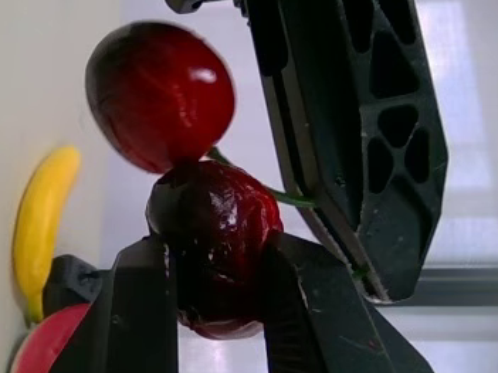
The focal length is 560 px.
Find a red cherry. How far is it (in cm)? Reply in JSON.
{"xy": [159, 88], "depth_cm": 9.5}
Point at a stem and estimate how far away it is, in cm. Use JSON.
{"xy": [301, 202], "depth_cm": 10.6}
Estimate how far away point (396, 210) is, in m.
0.099
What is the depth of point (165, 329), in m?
0.068
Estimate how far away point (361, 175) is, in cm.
9.7
